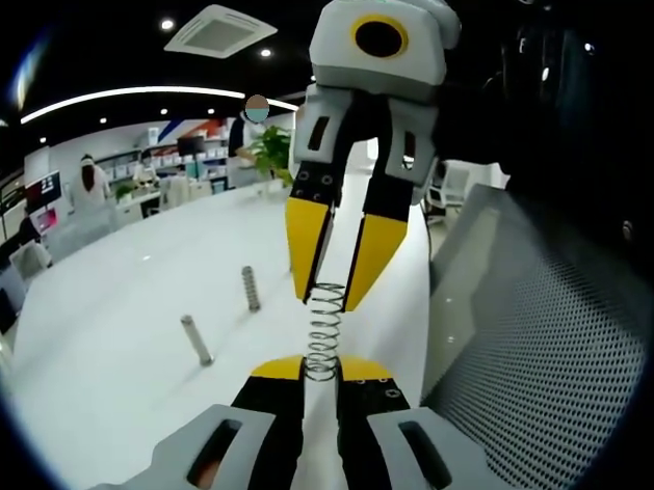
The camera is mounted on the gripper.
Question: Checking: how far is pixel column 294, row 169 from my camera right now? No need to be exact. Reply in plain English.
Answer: 11 cm from the camera.

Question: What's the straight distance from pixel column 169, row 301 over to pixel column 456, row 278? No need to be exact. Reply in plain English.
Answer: Somewhere around 42 cm.

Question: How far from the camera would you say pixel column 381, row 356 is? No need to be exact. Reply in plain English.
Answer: Pixel column 381, row 356 sits about 19 cm away.

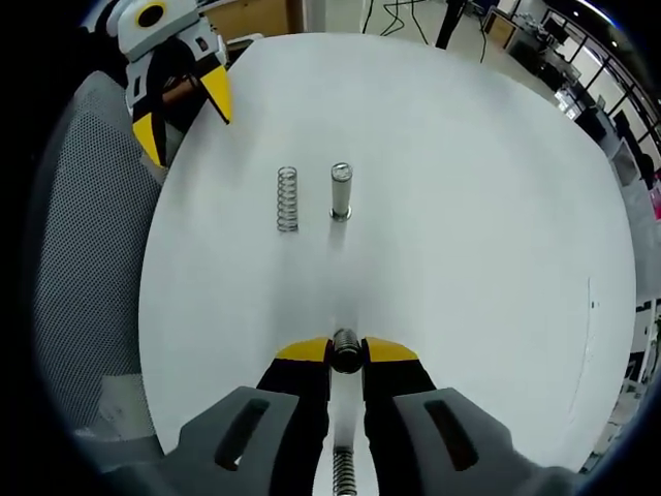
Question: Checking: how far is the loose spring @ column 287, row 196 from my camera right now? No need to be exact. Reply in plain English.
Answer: 17 cm from the camera.

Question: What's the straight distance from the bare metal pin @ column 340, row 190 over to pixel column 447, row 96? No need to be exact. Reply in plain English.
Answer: Somewhere around 24 cm.

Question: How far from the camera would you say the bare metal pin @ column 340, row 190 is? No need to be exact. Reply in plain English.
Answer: The bare metal pin @ column 340, row 190 sits about 13 cm away.

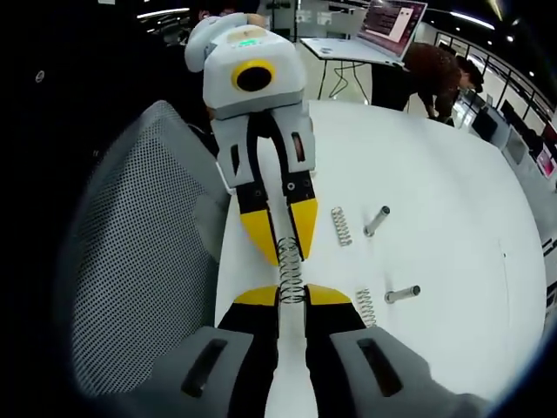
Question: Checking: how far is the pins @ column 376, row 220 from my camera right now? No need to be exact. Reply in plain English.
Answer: 20 cm from the camera.

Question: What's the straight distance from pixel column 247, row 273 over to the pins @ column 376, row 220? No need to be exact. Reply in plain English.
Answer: Somewhere around 17 cm.

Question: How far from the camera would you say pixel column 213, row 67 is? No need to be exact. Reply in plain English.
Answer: Pixel column 213, row 67 sits about 8 cm away.

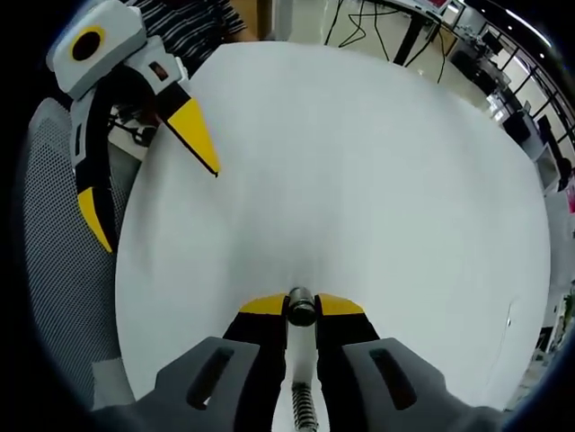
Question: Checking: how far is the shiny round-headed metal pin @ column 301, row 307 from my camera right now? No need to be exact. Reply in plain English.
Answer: 9 cm from the camera.

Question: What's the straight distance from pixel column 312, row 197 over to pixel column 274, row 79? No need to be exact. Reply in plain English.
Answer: Somewhere around 18 cm.

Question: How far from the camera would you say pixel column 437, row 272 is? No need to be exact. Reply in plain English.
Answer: Pixel column 437, row 272 sits about 15 cm away.

